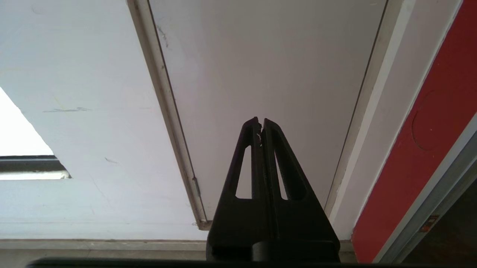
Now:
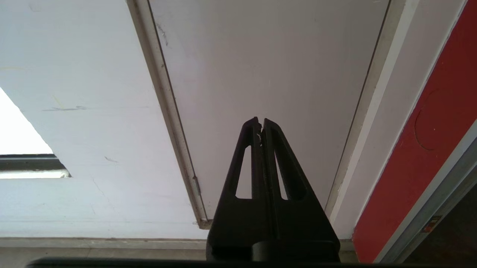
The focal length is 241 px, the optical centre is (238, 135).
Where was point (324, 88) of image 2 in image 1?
[322, 89]
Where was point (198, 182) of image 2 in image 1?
[197, 183]
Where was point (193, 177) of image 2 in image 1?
[193, 178]
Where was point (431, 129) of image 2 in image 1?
[428, 129]
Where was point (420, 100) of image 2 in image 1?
[417, 101]
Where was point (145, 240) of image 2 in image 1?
[145, 241]
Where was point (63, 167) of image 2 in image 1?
[63, 168]
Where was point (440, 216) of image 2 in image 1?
[438, 215]
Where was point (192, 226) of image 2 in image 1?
[192, 227]
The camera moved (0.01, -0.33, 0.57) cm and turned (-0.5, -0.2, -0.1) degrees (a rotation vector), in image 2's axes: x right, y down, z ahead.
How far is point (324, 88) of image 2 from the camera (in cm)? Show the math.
Same point in image 1: (322, 89)
Lens distortion: small
With the camera's turn undone = (322, 89) rotated by (0.5, 0.2, 0.1) degrees = (323, 87)
Shift in x = 323 - 324 = -1 px, too small to triangulate
Estimated depth ≈ 62.5 cm
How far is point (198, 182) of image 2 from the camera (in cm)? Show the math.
Same point in image 1: (197, 183)
Lens distortion: small
With the camera's turn undone = (197, 183) rotated by (0.5, 0.2, 0.1) degrees = (198, 181)
Shift in y = 181 - 182 = -1 px, too small to triangulate
Estimated depth ≈ 89.7 cm
